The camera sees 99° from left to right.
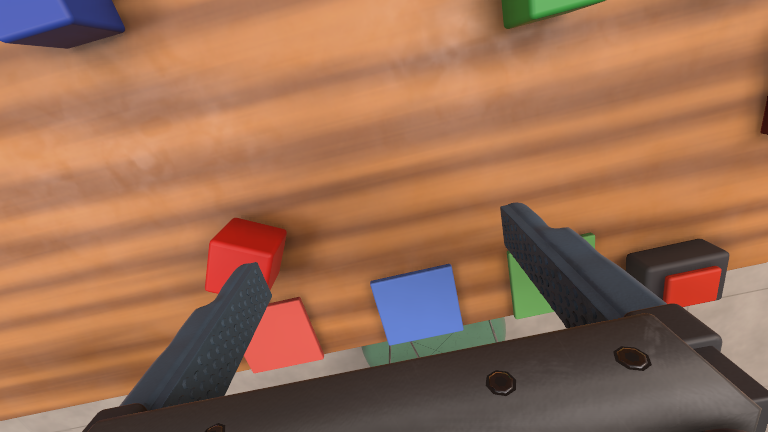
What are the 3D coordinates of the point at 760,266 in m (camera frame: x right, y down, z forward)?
(1.480, 0.199, 1.304)

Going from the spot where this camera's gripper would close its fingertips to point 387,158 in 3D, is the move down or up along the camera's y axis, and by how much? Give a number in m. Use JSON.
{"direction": "up", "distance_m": 0.071}

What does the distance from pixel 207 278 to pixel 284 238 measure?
2.96 inches

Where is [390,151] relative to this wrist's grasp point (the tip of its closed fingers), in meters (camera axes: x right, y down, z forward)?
(0.008, -0.077, 0.158)

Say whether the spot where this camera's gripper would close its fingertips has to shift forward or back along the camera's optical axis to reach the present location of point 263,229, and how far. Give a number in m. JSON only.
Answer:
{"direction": "forward", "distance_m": 0.171}

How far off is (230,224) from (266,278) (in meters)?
0.07

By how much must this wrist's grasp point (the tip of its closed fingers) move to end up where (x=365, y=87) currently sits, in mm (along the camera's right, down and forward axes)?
(-14, -129, 136)

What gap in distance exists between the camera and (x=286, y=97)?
11.41 inches

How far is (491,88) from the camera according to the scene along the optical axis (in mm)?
291

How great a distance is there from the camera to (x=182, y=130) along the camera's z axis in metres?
0.30

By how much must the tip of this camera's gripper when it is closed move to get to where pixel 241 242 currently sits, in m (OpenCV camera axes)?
(-0.124, 0.006, 0.140)

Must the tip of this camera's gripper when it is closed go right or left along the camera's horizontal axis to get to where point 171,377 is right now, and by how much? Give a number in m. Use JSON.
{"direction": "left", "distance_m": 0.059}

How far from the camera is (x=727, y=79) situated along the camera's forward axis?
0.29 meters

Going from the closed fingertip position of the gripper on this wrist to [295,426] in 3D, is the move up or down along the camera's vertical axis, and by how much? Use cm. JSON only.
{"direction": "down", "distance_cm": 1.8}

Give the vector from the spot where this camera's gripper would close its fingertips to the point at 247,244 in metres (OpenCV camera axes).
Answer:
(-0.118, 0.008, 0.140)

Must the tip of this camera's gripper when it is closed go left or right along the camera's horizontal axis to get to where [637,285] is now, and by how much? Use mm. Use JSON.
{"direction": "right", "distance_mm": 65}

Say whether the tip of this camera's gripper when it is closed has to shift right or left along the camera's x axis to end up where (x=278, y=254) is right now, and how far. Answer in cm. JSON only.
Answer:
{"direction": "left", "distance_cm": 9.9}

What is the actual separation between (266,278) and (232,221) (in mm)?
69

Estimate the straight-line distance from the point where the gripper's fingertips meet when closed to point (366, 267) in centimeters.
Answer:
21.1

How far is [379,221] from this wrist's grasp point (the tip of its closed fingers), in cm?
18.6
